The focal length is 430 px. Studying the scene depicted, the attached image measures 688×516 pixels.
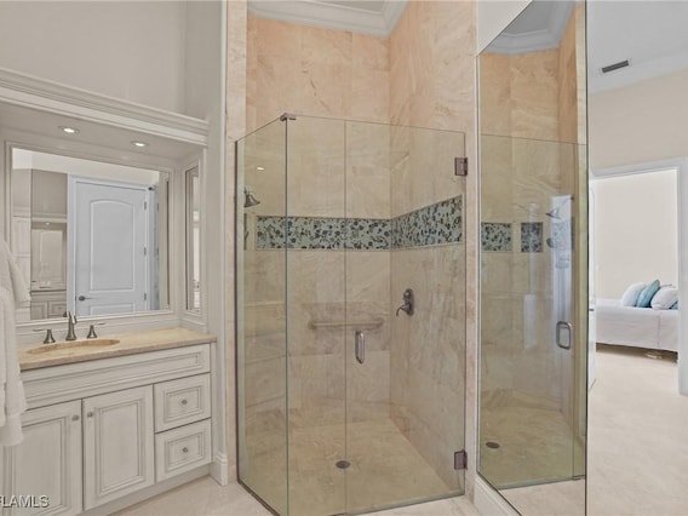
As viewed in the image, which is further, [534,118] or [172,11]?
[172,11]

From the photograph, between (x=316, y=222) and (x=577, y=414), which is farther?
(x=316, y=222)

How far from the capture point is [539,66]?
1.68m

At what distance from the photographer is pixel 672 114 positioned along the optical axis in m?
1.13

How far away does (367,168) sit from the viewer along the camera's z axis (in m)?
2.63

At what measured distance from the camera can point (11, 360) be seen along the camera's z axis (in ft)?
4.51

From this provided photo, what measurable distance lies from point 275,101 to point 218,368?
2.00 m

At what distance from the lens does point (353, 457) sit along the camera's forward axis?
2423mm

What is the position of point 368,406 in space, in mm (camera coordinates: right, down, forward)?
(150, 887, 2564)

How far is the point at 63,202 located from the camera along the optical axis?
2.56m

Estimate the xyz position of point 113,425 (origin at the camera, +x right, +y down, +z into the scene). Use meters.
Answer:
(-1.13, 0.83, 2.14)

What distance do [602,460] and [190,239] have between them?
8.15 feet

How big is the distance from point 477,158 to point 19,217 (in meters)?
2.48

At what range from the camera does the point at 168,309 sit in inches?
114

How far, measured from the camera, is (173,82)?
301 centimetres

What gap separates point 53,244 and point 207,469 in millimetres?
1580

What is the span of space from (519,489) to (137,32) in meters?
3.43

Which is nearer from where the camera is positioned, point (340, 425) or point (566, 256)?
point (566, 256)

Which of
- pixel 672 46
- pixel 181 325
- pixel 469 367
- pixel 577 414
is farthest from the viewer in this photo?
pixel 181 325

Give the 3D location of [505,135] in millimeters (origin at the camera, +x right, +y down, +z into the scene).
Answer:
(729, -553, 1917)

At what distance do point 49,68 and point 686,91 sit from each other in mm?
3062

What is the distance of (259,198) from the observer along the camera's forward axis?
7.72ft

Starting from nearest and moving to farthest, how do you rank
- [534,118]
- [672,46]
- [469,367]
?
[672,46]
[534,118]
[469,367]
